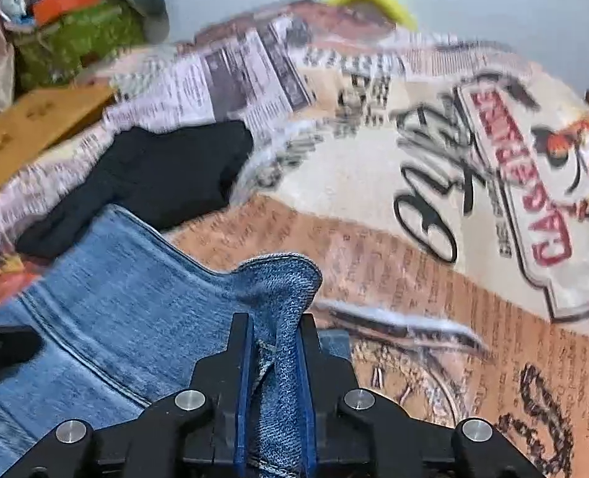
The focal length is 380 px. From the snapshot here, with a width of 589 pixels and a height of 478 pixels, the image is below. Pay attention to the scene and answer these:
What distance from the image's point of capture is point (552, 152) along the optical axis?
12.84 inches

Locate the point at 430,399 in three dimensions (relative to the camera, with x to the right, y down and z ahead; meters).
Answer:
(0.076, 0.087, 0.188)

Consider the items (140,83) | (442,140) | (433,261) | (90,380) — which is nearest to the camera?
(90,380)

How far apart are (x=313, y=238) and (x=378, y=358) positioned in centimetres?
9.5

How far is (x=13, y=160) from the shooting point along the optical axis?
54.0 centimetres

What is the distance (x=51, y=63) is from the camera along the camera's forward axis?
4.039ft

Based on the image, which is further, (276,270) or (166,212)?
(166,212)

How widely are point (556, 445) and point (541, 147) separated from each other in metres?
0.290

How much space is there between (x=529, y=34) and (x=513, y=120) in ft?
3.561

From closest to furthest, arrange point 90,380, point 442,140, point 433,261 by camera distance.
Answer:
point 90,380 → point 433,261 → point 442,140

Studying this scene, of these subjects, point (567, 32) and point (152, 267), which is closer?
point (152, 267)

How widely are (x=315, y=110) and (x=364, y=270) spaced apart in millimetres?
324

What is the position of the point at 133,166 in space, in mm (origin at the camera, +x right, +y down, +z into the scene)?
(-196, -89, 435)

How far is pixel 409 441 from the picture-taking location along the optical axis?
63mm

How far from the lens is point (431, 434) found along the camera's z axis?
0.224 feet

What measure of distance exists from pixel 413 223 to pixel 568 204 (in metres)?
0.173

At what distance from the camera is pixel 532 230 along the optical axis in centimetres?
28.8

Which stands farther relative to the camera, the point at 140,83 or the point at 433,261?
the point at 140,83

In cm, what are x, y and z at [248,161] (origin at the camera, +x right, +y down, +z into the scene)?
(-4.7, -7.8, 38.1)

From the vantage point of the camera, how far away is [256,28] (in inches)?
23.37

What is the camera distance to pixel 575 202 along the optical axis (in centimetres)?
28.6

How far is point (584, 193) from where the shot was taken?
0.935 feet

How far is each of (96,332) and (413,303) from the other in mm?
178
